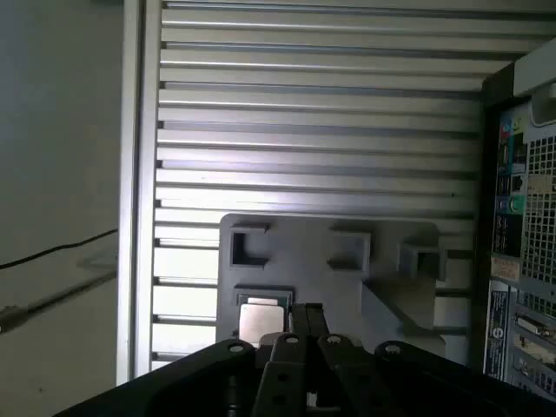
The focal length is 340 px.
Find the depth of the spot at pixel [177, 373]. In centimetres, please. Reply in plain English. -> The spot at pixel [177, 373] is at a depth of 9.2 cm.
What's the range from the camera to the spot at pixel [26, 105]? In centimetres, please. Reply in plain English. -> Measured from the camera, the spot at pixel [26, 105] is 119.0 cm away.
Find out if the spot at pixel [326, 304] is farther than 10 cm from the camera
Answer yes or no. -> Yes.
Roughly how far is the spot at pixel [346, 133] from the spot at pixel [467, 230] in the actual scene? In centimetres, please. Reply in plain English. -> Measured point to point, the spot at pixel [346, 133] and the spot at pixel [467, 230] are 15.7 cm apart.
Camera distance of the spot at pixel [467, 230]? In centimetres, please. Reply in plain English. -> The spot at pixel [467, 230] lies at roughly 34.3 cm from the camera.
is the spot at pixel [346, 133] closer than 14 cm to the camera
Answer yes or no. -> No.
